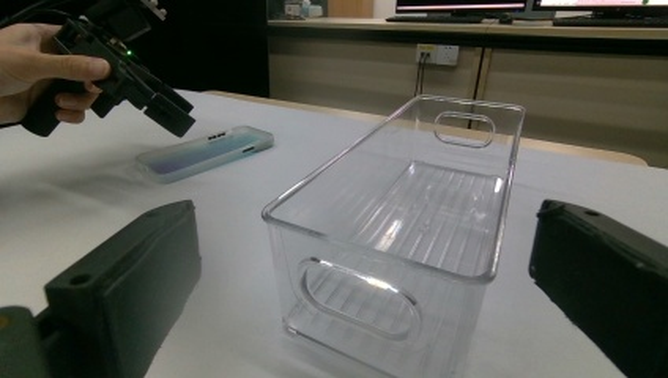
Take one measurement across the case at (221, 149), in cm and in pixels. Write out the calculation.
Real span: about 14.4 cm
Opposite edges: (147, 170), (273, 136)
Span in pixels = sqrt((273 - 147)^2 + (170 - 136)^2) = 131 px
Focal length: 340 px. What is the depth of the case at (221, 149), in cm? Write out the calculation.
Distance from the camera = focal length * real span / span in pixels = 340 * 14.4 / 131 = 37.4 cm
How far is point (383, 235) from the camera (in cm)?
26.0
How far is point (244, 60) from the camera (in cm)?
140.6
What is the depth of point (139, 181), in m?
0.344
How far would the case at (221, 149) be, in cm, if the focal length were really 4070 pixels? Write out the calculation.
Distance from the camera = focal length * real span / span in pixels = 4070 * 14.4 / 131 = 447.4 cm
